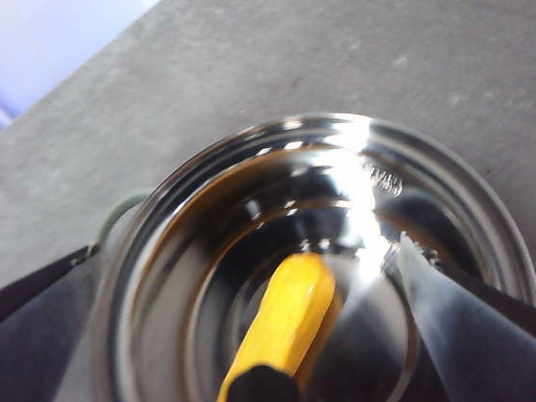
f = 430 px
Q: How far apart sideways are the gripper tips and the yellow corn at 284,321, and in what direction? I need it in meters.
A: Right by 0.018 meters.
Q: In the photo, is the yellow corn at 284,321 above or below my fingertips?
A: Below.
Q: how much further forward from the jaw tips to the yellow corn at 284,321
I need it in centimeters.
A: 10.4 centimeters.
